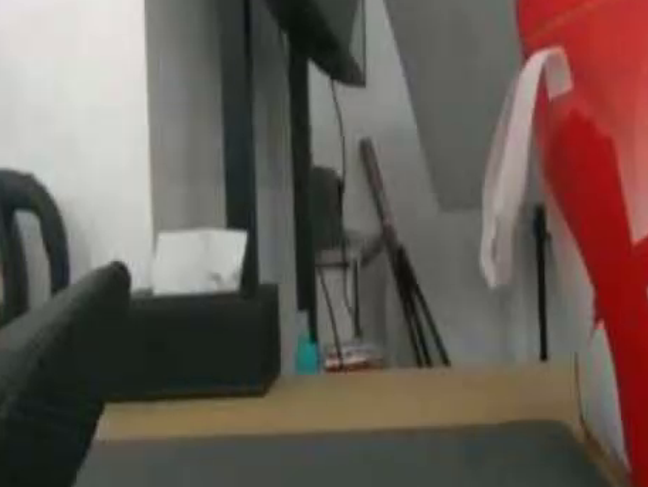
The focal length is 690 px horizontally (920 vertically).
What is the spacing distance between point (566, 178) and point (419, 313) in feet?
9.097

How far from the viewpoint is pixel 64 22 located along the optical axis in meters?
0.974

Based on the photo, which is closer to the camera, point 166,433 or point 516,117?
point 516,117

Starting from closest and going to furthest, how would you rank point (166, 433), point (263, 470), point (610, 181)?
point (610, 181) < point (263, 470) < point (166, 433)

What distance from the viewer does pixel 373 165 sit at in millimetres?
3003

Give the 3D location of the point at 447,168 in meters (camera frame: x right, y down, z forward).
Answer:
(0.377, -0.171, 2.083)

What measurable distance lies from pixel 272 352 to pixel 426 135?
126.5 cm

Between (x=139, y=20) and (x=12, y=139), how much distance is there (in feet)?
0.744

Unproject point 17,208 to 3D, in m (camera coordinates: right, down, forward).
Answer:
(-0.396, -0.035, 0.918)

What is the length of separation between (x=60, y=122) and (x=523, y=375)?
679mm

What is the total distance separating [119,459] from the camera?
66.2 centimetres

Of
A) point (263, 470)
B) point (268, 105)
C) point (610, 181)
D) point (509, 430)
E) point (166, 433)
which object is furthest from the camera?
point (268, 105)

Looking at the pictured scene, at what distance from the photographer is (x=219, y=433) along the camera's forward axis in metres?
0.718

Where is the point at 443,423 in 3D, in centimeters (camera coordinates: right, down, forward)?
(12.1, 13.5, 69.7)

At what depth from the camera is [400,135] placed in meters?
3.240

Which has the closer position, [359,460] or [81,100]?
[359,460]

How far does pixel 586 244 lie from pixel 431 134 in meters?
1.604

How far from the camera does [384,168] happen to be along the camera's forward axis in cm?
326.1

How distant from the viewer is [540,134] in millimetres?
480

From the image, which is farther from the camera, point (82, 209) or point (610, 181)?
point (82, 209)

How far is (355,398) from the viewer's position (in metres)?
0.817

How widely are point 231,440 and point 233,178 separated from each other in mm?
442

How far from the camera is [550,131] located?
464 mm
